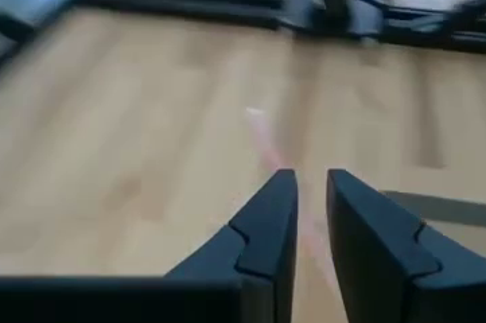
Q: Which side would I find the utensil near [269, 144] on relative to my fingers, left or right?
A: left
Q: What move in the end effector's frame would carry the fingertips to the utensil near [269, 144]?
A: 1.5 centimeters to the left, 12.0 centimeters down, 30.2 centimeters forward
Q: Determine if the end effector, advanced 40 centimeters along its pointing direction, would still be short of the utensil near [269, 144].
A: No
